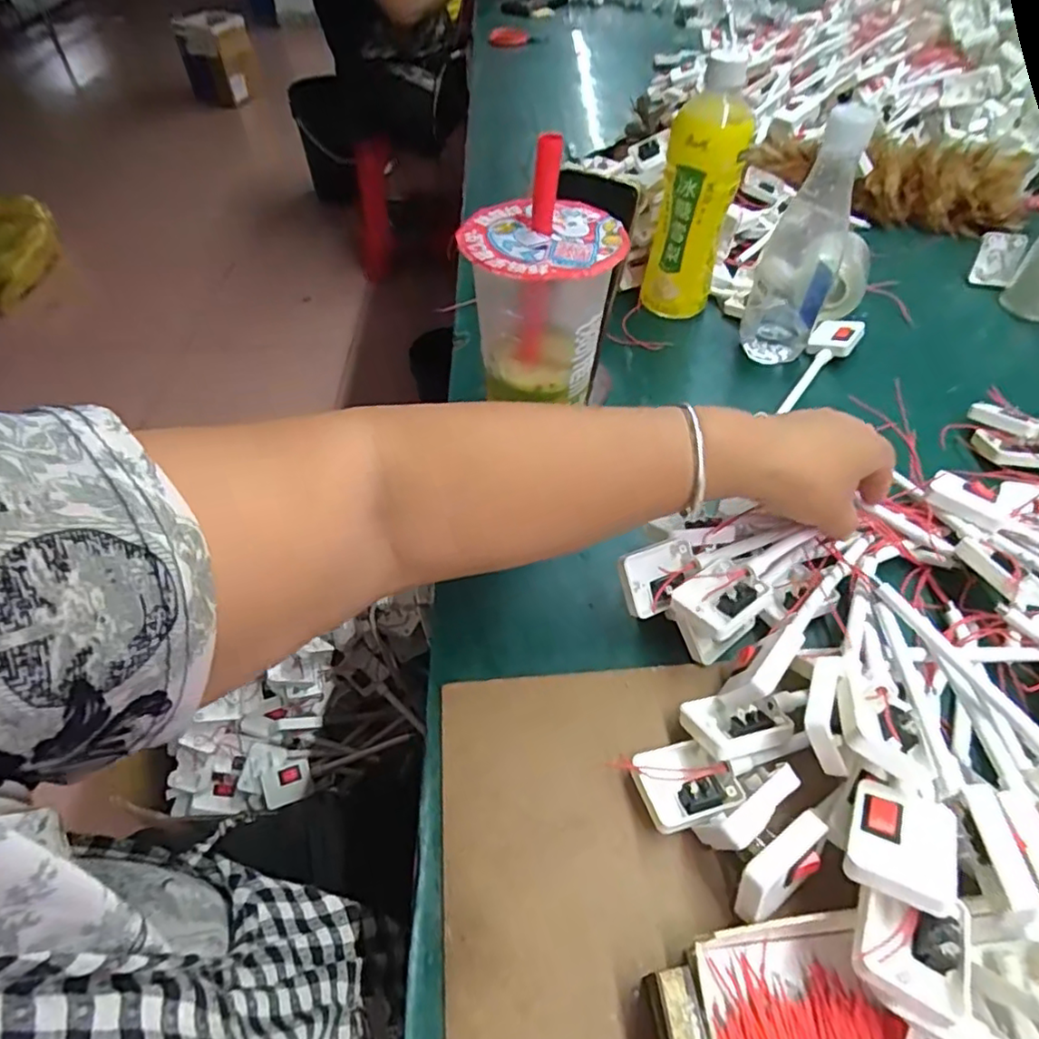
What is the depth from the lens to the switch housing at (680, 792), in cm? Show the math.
Edges: (644, 806), (726, 766)
True span parallel to the image plane ≈ 4.6 cm
Span in the image = √((726 - 644)² + (806 - 766)²) = 91 px
Focal length ≈ 620 px
Depth = focal length · true span / span in the image = 620 · 4.6 / 91 = 31.3 cm
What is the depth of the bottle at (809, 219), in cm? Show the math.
Edges: (866, 105), (757, 364)
True span parallel to the image plane ≈ 23.1 cm
Span in the image = √((866 - 757)² + (364 - 105)²) = 281 px
Depth = focal length · true span / span in the image = 620 · 23.1 / 281 = 51.0 cm
